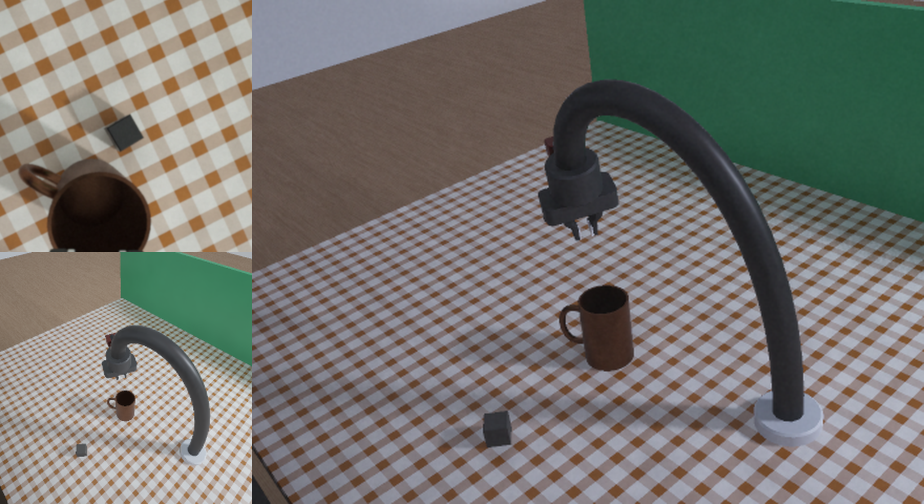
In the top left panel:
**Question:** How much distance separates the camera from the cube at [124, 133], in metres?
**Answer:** Approximately 0.295 m

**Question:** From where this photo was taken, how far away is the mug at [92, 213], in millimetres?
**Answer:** Approximately 311 mm

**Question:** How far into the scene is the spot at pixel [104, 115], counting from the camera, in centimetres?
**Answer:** Approximately 32.0 cm

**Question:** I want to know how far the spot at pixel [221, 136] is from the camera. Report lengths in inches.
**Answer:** Approximately 13.5 in

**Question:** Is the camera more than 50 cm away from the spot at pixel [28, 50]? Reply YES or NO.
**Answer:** NO

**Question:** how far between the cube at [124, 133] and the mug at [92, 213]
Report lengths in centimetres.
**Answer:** Approximately 9.4 cm

